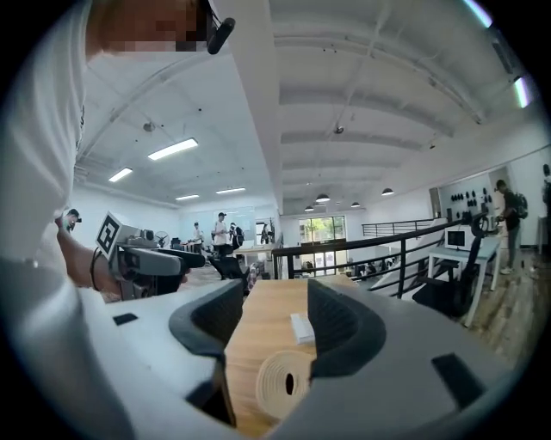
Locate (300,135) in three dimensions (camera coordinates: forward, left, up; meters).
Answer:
(3.283, -0.728, 2.349)

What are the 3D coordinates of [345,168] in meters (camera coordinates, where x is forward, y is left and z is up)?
(4.886, -3.003, 2.080)

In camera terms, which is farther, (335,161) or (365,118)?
(335,161)

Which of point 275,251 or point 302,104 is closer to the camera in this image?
point 275,251

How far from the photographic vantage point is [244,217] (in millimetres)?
5595

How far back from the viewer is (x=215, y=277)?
10.720 feet

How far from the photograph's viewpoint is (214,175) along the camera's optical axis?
4963 millimetres

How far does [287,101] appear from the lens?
1952 millimetres

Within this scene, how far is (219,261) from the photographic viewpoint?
161.8 cm

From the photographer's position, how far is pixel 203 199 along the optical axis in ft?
18.137

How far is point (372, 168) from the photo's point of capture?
459.5 centimetres

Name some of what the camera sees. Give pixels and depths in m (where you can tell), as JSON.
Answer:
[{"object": "round box", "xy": [284, 383]}, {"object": "white box", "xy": [301, 327], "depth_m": 0.441}]

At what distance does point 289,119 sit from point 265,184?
3.458m

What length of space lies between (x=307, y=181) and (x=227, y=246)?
5.403 metres

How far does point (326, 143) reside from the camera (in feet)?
11.631

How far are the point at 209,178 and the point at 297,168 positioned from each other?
3693mm

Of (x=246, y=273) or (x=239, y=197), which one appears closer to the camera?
(x=246, y=273)

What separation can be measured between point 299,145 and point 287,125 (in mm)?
906
